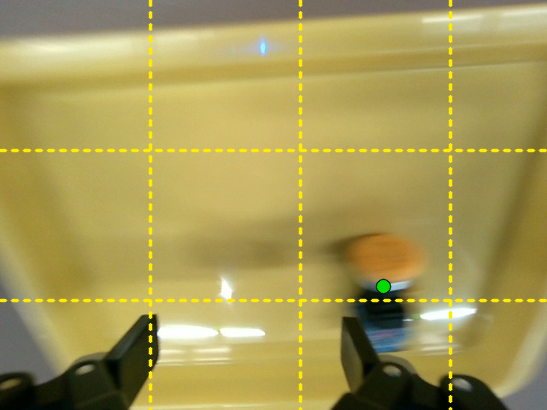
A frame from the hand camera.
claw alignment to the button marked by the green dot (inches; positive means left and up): [-3, 0]
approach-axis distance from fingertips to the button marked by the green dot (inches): 1
